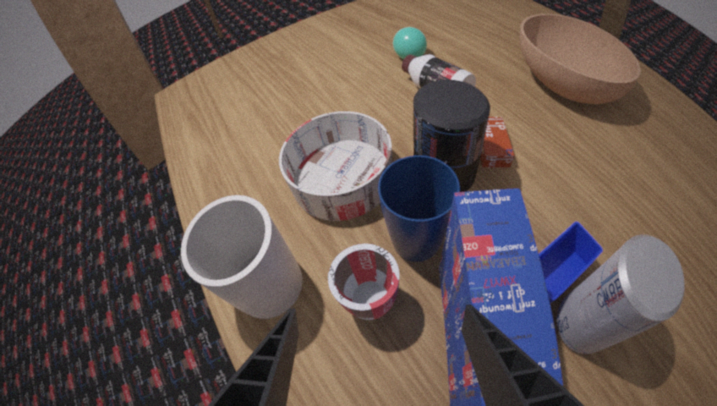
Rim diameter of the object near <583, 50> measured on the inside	0.195 m
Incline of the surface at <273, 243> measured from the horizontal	89°
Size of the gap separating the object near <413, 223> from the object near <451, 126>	0.024 m
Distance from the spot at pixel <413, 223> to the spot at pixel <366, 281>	0.091 m
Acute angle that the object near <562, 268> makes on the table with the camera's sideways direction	30°
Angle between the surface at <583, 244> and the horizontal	90°
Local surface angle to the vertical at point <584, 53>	42°
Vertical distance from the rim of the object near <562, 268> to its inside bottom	0.036 m
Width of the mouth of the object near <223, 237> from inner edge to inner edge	0.073 m
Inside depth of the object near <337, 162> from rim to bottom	0.046 m
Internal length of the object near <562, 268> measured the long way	0.078 m
